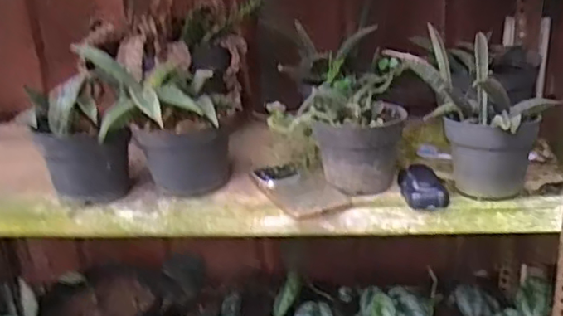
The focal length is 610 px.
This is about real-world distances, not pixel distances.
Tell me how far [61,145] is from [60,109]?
4.5 cm

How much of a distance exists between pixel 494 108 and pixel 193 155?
0.381 m

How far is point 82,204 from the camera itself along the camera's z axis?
816 millimetres

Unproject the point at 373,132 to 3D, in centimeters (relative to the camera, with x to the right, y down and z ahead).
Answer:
(11.4, -3.2, 74.4)

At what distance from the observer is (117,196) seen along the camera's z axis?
82.7cm

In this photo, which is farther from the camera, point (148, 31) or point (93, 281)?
point (93, 281)

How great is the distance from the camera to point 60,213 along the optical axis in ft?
2.686

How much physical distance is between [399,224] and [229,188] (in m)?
0.241

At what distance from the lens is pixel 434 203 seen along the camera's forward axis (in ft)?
2.374

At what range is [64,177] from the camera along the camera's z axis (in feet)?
2.644

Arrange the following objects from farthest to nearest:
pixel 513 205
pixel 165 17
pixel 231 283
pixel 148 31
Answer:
pixel 231 283 → pixel 165 17 → pixel 148 31 → pixel 513 205

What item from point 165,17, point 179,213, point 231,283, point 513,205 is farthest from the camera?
point 231,283

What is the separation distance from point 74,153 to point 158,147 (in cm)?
10.1

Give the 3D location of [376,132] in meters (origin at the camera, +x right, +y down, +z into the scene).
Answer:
(0.119, -0.032, 0.746)

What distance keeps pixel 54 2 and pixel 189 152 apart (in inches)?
28.50

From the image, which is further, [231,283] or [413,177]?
[231,283]

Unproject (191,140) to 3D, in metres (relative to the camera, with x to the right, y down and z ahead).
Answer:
(-0.110, -0.021, 0.786)

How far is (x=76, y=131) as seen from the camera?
2.577ft

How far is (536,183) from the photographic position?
78.1cm

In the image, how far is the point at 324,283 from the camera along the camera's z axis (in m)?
1.111

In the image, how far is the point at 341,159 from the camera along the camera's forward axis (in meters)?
0.765

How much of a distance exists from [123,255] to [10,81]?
0.407 meters

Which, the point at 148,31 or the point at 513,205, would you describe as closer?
the point at 513,205
